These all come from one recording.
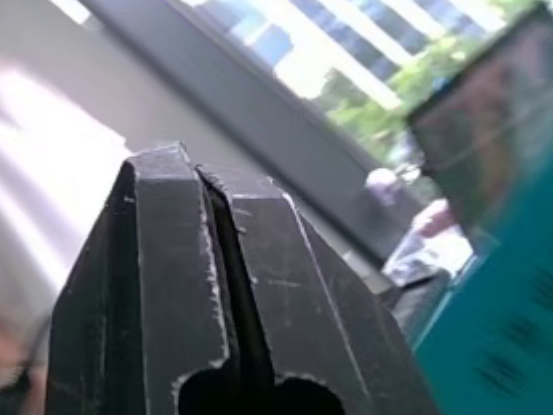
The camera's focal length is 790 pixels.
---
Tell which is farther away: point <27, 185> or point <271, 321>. Point <27, 185>.
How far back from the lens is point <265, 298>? 7.2 centimetres.
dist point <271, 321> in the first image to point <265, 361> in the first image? 0.4 centimetres.
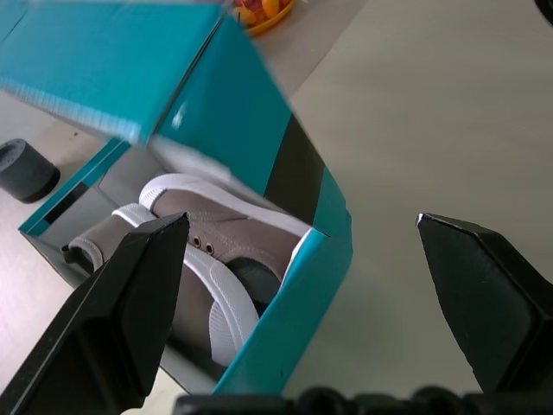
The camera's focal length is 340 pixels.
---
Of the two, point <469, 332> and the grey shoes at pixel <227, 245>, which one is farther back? The grey shoes at pixel <227, 245>.
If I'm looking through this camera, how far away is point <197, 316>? 20.0 centimetres.
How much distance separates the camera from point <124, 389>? 6.7 centimetres.
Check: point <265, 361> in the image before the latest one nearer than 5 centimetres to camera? No.
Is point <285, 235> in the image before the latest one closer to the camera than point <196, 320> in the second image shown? Yes.
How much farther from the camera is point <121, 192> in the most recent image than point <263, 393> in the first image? 24.0 centimetres.
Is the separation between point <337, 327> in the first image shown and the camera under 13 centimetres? Yes.
